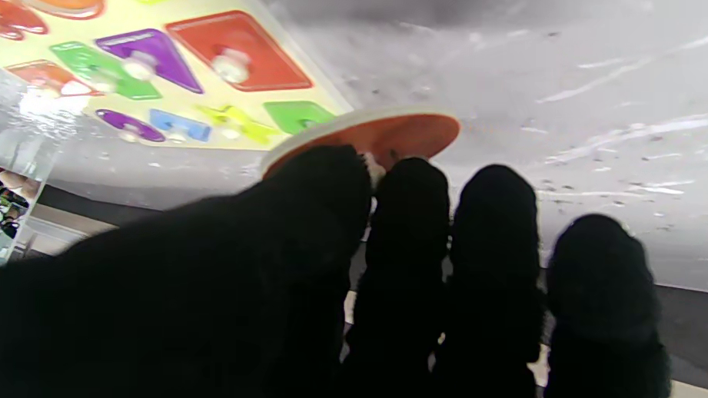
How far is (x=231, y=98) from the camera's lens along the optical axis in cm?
22.2

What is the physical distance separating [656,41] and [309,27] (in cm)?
11.1

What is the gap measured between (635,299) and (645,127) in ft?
0.358

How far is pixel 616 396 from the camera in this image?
0.095m

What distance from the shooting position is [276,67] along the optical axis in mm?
183

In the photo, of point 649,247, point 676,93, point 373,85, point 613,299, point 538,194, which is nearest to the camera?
point 613,299

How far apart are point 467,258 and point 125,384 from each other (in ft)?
0.260

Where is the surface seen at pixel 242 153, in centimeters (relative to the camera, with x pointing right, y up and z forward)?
(-8.5, 3.5, 31.7)

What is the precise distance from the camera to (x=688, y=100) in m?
0.148

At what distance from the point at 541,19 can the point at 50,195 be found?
1020 mm

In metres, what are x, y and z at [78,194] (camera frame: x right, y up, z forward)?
(-0.532, 0.010, 0.785)

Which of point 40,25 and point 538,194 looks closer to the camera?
point 40,25

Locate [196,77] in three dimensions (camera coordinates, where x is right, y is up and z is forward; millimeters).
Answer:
(-79, 61, 209)

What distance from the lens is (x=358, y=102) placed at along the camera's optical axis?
0.202 metres

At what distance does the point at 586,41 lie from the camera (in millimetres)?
134

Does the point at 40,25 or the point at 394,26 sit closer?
the point at 394,26

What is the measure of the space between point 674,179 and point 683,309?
0.234 meters

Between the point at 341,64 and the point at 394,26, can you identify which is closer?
the point at 394,26

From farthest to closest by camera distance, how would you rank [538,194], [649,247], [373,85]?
[649,247]
[538,194]
[373,85]

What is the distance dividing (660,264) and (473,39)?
287 mm

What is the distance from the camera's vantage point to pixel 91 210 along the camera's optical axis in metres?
0.786

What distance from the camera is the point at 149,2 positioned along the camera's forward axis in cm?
16.0

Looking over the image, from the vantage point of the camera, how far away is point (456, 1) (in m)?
0.130
